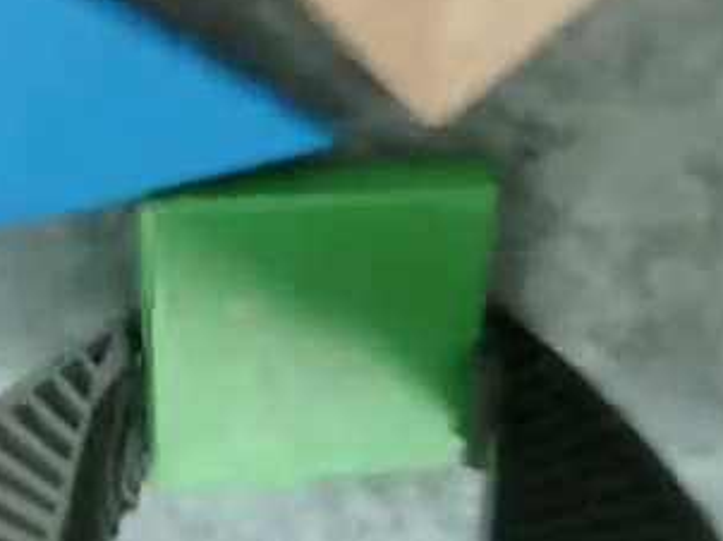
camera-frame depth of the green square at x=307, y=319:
10.7 cm
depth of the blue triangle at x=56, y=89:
9.6 cm
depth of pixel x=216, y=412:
11.2 cm
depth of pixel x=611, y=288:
12.4 cm
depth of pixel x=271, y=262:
10.3 cm
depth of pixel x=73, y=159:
10.0 cm
